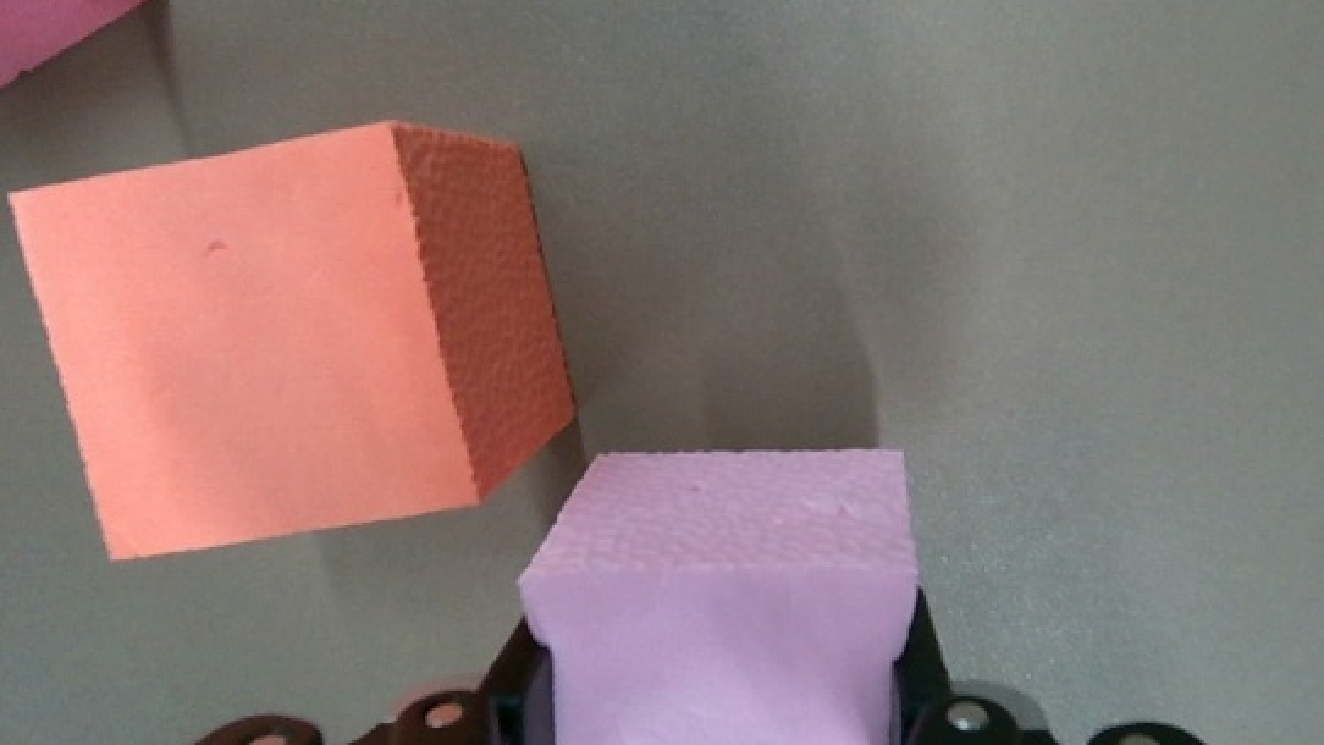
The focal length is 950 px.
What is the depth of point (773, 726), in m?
0.131
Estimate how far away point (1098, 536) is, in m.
0.204
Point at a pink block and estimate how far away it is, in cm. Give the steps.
Pixel: (719, 599)
Endpoints: (555, 669), (890, 669)
Size in pixels = 890 − 555 = 335 px
Actual size ≈ 4.7 cm
Distance = focal length × actual size / size in pixels = 950 × 4.7 / 335 = 13.3 cm
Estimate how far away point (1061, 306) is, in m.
0.198
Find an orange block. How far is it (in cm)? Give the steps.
Pixel: (306, 330)
Endpoints: (263, 148), (334, 522)
Size in pixels = √((334 − 263)² + (522 − 148)²) = 381 px
Actual size ≈ 5.9 cm
Distance = focal length × actual size / size in pixels = 950 × 5.9 / 381 = 14.7 cm
